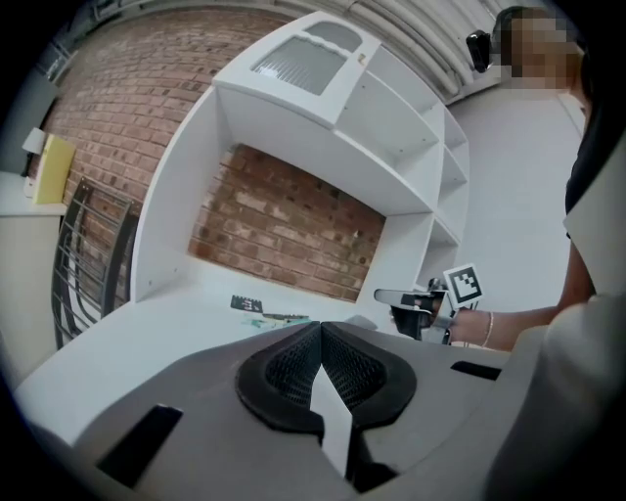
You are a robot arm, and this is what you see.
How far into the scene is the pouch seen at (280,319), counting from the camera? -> 0.432 metres
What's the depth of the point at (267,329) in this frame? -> 0.363 metres
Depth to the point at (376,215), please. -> 0.717 metres
